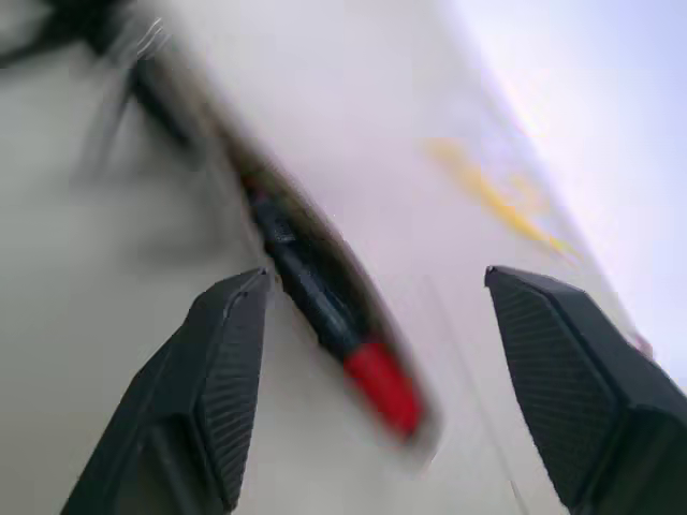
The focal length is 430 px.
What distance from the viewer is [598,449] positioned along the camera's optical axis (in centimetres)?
6.2

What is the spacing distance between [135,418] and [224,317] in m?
0.02

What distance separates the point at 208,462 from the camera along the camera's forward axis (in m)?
0.06

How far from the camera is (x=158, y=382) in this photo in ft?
0.20

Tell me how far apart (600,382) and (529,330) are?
0.02m

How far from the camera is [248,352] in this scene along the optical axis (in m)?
0.08

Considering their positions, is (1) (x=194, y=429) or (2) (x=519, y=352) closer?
(1) (x=194, y=429)

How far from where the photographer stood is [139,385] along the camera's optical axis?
0.06m

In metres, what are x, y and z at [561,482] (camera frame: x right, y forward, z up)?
(0.037, 0.070, -0.037)

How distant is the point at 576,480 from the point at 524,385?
1.9 cm

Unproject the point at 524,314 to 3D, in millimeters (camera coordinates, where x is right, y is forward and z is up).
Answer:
(37, 83, -11)

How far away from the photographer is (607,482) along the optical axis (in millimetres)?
62

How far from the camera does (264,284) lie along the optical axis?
0.311 ft

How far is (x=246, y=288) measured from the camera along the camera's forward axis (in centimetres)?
8.5

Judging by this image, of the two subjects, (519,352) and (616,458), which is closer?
(616,458)

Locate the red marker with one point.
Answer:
[322, 306]

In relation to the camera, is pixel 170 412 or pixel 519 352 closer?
pixel 170 412
